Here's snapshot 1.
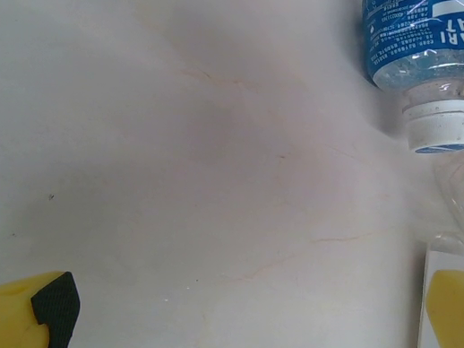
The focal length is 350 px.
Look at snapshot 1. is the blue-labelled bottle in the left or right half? right
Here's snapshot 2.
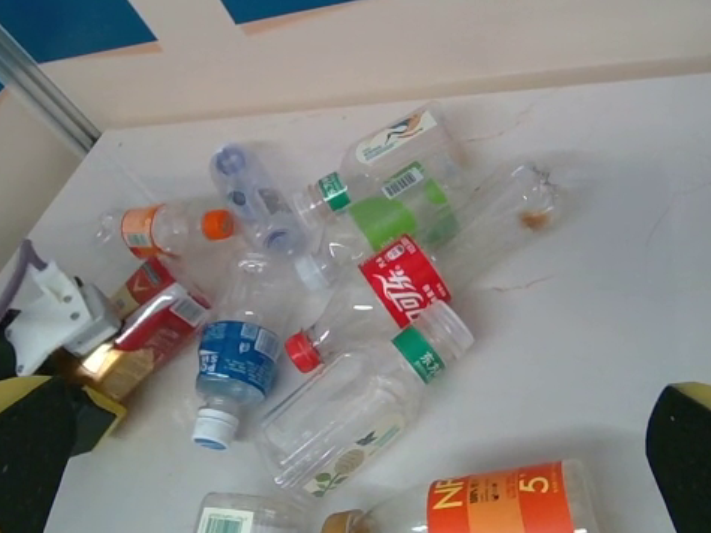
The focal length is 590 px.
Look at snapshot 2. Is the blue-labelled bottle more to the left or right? left
